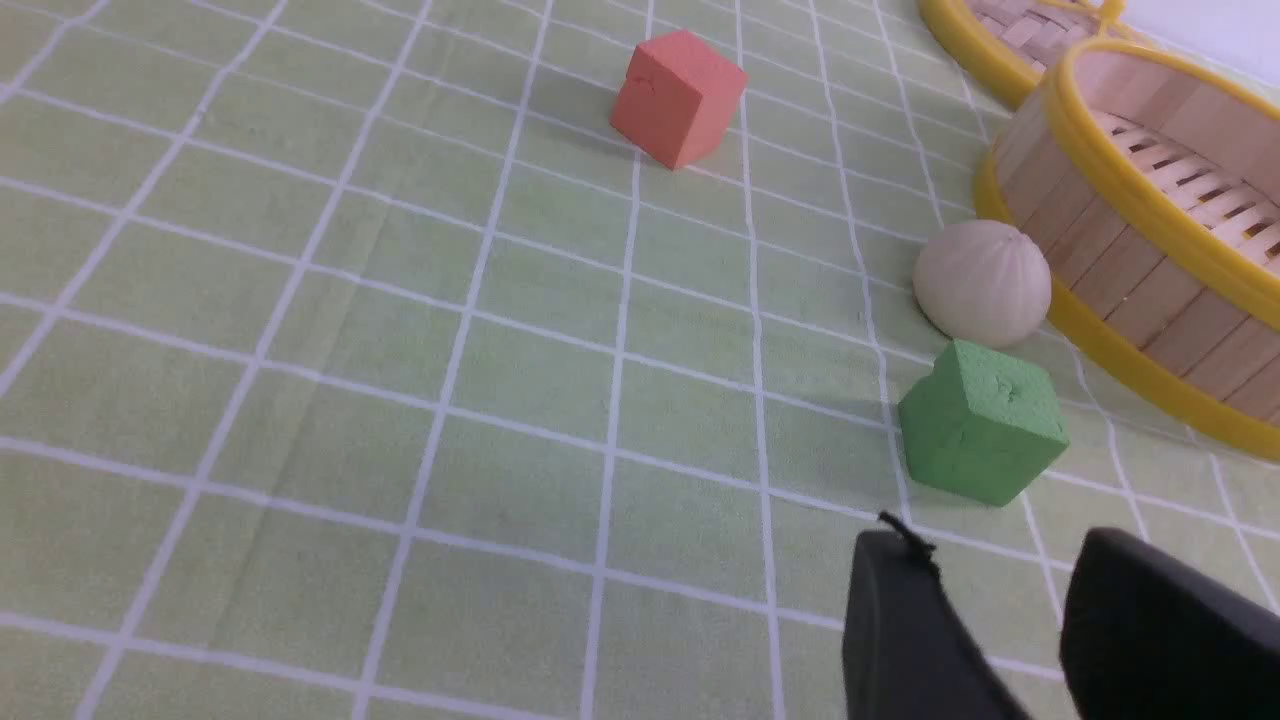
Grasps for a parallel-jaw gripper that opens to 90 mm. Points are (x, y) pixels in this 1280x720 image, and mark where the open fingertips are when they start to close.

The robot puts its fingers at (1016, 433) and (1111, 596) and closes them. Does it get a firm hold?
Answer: No

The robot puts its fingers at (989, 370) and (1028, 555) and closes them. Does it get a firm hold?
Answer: Yes

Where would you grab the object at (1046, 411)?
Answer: [[914, 368], [1000, 519]]

